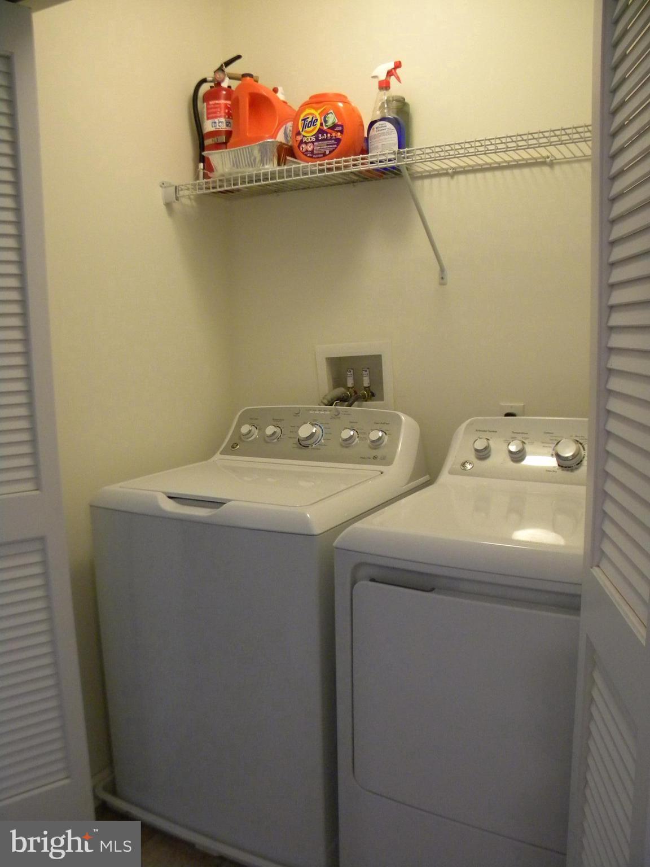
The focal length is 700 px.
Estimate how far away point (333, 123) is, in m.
1.904
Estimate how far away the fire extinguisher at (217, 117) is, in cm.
219.0
